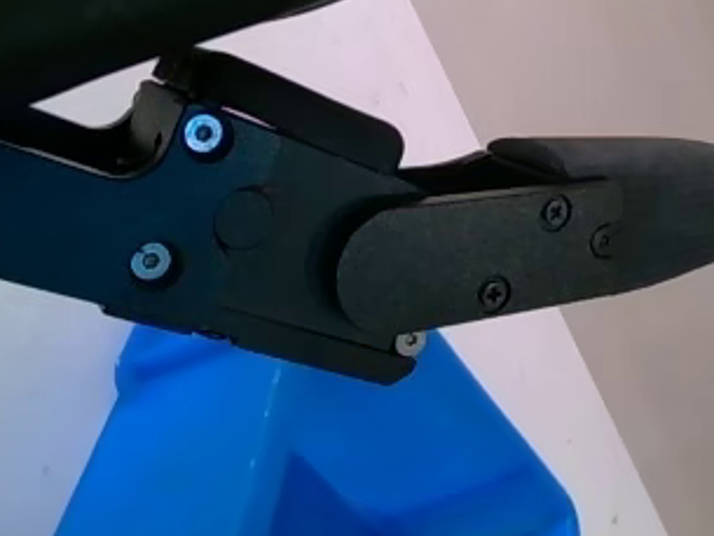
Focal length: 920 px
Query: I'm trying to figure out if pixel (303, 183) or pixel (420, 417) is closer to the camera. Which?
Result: Pixel (303, 183), it seems.
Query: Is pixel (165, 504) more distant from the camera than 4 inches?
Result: Yes.
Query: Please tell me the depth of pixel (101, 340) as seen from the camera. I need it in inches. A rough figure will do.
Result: Somewhere near 11 inches.
